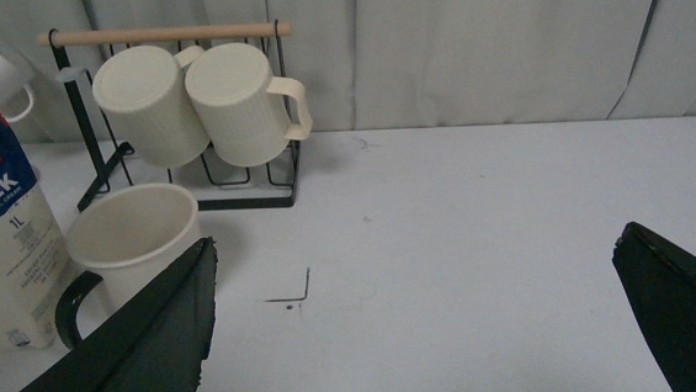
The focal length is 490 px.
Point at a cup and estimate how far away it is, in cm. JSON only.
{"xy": [234, 88], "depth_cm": 42.0}
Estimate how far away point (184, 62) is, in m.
0.447
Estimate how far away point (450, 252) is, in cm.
46.1
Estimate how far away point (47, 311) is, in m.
0.381
